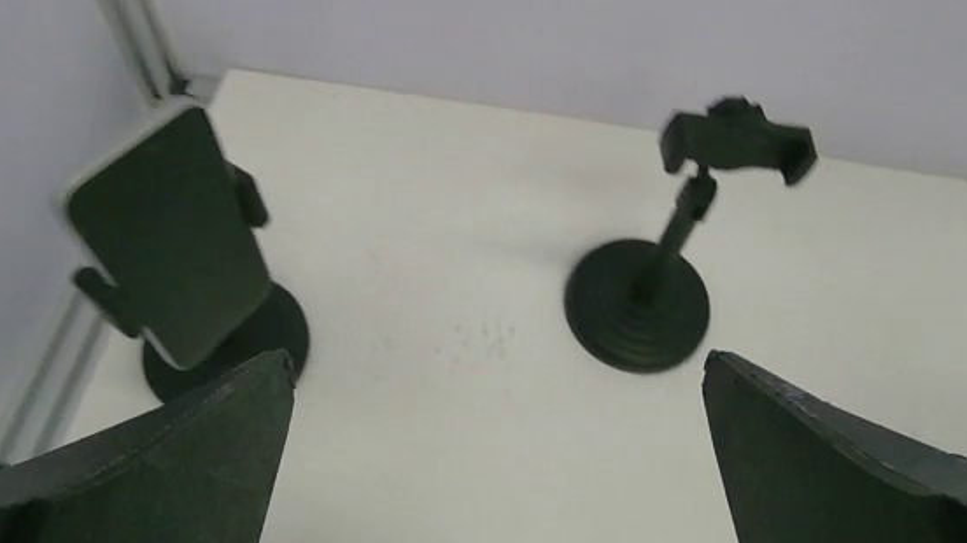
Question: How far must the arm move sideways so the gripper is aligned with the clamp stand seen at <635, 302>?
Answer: Right 3.9 inches

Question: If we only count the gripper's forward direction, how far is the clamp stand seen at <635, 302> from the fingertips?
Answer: Approximately 9.3 inches

